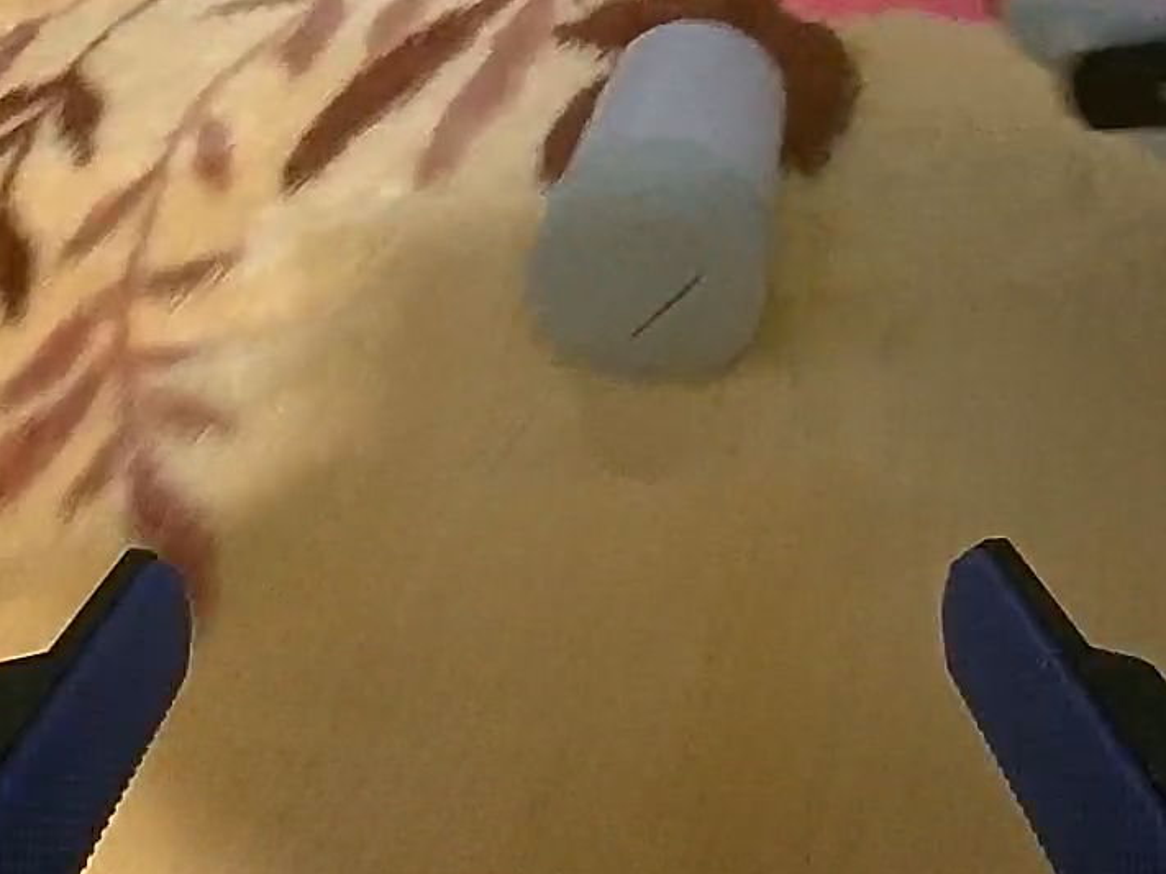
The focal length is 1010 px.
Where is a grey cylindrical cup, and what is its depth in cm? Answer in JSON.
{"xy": [664, 220], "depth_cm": 19.2}
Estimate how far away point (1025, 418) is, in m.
0.18
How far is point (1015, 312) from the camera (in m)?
0.21
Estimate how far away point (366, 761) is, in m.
0.14
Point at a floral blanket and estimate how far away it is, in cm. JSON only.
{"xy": [402, 704], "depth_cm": 15.2}
